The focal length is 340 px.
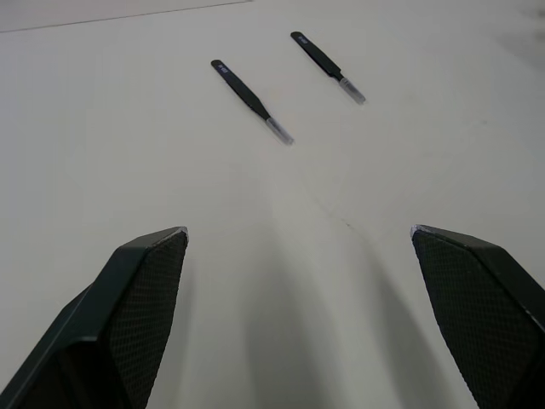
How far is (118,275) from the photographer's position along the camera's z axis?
6.6cm

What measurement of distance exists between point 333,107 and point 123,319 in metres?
0.16

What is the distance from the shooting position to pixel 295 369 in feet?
0.35

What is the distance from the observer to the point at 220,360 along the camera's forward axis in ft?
0.35

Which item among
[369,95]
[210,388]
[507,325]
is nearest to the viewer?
[507,325]

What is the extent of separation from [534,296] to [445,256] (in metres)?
0.02

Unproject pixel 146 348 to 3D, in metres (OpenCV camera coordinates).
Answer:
(-0.027, 0.031, 0.071)

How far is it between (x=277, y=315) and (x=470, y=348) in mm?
60

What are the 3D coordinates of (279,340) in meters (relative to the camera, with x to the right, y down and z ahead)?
(0.003, 0.045, 0.111)

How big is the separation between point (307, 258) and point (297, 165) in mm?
51

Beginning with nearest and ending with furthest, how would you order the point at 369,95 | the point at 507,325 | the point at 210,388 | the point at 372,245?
the point at 507,325 < the point at 210,388 < the point at 372,245 < the point at 369,95

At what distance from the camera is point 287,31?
0.799 ft

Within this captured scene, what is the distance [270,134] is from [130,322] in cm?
12.9

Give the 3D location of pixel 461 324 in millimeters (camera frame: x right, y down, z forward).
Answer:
(44, 28, 76)

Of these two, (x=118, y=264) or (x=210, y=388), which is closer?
(x=118, y=264)

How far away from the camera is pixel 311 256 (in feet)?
0.43

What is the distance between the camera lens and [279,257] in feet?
0.43

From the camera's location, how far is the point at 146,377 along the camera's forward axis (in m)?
0.07

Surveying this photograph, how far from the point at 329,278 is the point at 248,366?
4.2 centimetres

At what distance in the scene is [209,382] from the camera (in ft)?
0.33

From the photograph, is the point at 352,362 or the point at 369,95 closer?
the point at 352,362

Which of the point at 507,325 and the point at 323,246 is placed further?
the point at 323,246

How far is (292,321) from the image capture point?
11.5 cm
